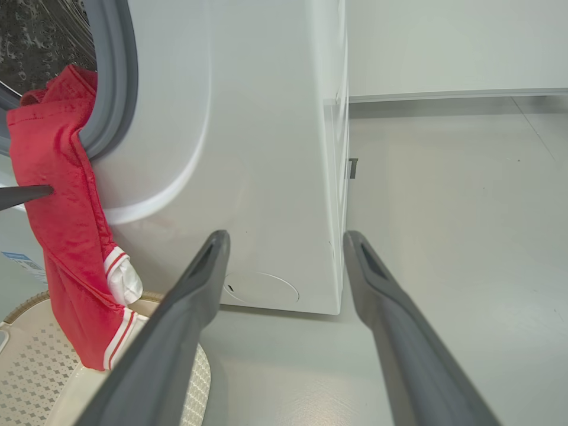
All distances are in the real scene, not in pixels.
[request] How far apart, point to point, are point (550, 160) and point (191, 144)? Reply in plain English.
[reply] The segment joining point (550, 160) and point (191, 144) has a length of 72.4 cm.
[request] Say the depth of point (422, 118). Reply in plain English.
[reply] Seen from the camera, point (422, 118) lies at a depth of 78.8 cm.
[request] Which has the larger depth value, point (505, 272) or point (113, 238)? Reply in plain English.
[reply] Looking at point (505, 272) and point (113, 238), the one further back is point (505, 272).
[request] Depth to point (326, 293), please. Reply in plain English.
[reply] Point (326, 293) sits 36.9 cm from the camera.
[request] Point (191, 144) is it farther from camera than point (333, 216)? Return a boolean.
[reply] false
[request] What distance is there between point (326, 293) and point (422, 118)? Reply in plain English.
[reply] Between point (326, 293) and point (422, 118), the distance is 62.8 cm.
